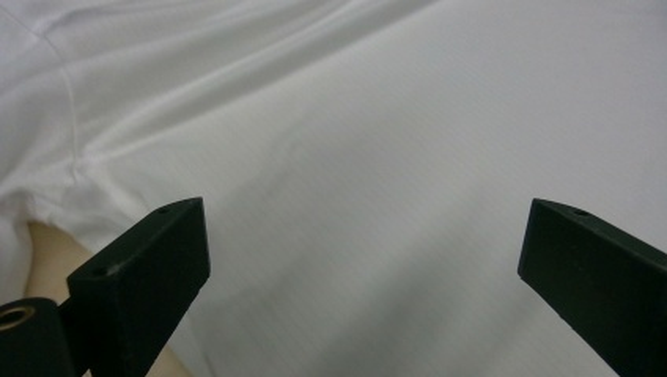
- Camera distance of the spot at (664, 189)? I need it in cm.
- About 18.2 cm from the camera.
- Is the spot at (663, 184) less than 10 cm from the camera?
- no
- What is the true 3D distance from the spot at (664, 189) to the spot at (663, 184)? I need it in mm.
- Close to 3 mm.
